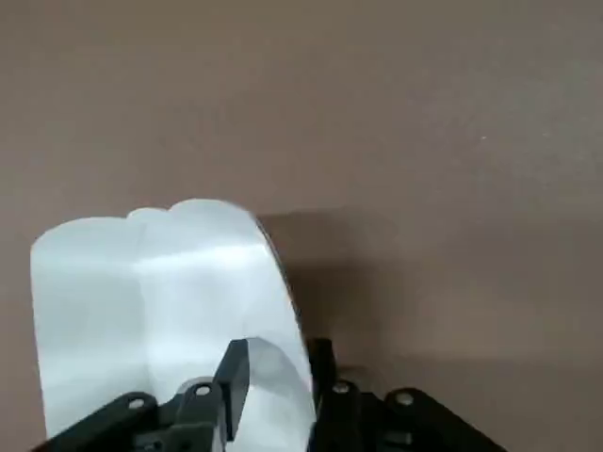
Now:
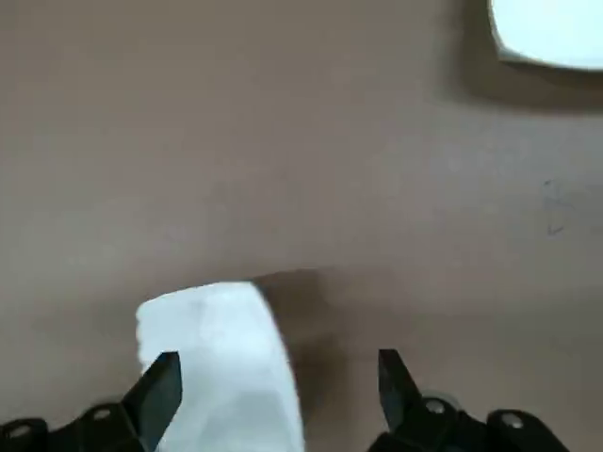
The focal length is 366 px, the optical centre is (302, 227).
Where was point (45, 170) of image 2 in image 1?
out of view
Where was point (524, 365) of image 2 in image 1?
out of view
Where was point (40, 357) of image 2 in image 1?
[0, 169]
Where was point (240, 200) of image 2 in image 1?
out of view
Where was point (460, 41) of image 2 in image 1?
out of view
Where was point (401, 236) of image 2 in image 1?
out of view
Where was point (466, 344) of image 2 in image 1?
out of view
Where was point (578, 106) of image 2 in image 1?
out of view
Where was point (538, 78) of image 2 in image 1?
out of view
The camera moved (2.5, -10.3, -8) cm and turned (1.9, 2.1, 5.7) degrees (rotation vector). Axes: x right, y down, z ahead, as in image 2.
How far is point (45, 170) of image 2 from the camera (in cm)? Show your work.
Same point in image 1: out of view, so can't triangulate
Depth ≈ 26.5 cm
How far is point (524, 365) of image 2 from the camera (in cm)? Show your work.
Same point in image 1: out of view, so can't triangulate
Depth ≈ 20.9 cm
